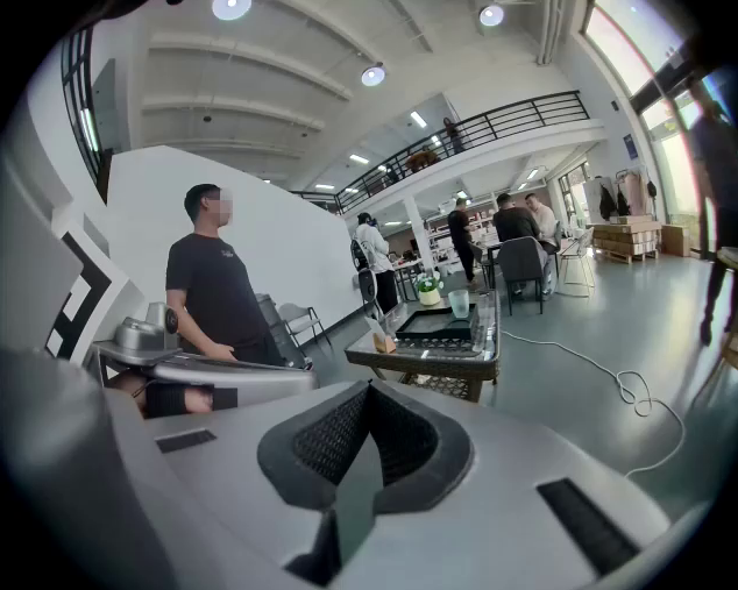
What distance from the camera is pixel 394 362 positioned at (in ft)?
1.998

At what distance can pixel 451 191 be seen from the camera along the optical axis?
442.8 cm

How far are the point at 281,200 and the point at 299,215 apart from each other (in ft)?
1.324

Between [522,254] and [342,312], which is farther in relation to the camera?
[342,312]

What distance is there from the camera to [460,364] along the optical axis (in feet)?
1.505

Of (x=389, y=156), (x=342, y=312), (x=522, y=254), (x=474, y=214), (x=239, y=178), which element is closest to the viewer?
(x=522, y=254)

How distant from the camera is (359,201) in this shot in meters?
5.238

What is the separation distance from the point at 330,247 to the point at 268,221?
123.7cm

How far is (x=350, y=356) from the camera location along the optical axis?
0.758 meters

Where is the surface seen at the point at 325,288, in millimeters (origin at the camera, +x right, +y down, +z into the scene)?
(-772, -123, 3059)

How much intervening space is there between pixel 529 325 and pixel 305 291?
291.2 cm

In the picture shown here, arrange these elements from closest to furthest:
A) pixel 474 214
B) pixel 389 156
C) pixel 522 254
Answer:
pixel 522 254 → pixel 474 214 → pixel 389 156

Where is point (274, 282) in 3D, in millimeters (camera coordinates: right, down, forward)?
(-1335, -180, 2304)

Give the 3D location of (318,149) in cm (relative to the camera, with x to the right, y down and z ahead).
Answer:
(-148.0, -425.6, 418.1)

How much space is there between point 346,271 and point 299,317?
57.19 inches

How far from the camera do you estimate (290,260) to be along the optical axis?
8.403 feet

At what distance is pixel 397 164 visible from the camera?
14.078 ft

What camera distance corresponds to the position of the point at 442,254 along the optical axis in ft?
14.493

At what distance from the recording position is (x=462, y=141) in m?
3.191

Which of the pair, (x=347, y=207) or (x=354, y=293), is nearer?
(x=354, y=293)

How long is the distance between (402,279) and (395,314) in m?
2.328

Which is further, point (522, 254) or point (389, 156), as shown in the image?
point (389, 156)

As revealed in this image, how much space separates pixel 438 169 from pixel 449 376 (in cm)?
469.4
